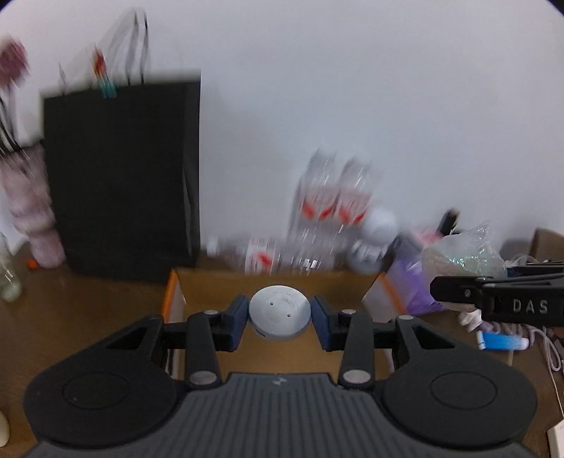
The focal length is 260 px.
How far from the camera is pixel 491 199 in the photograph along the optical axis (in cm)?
55.4

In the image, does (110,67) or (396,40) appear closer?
(110,67)

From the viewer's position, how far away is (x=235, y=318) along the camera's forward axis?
109mm

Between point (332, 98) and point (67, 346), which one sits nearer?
point (67, 346)

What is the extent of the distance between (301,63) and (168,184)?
276 mm

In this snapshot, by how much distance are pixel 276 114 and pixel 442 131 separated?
343 mm

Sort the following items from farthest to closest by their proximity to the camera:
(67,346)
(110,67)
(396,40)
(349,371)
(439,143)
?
(439,143), (396,40), (110,67), (67,346), (349,371)

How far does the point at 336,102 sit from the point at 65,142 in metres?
0.436

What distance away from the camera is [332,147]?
444 mm

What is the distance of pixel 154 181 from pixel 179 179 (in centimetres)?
3.7

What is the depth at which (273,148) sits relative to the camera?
436 millimetres

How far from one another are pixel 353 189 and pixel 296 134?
137 millimetres

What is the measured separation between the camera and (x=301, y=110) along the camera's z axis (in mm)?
401

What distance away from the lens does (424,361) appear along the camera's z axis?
0.197 feet

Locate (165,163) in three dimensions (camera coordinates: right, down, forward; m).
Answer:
(-0.149, -0.093, 0.309)

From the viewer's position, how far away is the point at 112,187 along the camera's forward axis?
31.8 centimetres

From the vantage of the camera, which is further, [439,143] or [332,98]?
[439,143]

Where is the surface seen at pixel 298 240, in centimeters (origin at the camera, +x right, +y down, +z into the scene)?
(3.3, 0.9, 49.5)

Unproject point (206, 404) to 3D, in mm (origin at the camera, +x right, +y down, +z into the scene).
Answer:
(-17, 38, 48)

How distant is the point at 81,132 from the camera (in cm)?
26.8

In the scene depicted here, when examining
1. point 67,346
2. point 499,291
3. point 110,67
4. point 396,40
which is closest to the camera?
point 499,291

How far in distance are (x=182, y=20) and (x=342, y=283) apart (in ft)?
1.640

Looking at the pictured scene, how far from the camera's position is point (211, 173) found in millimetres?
449
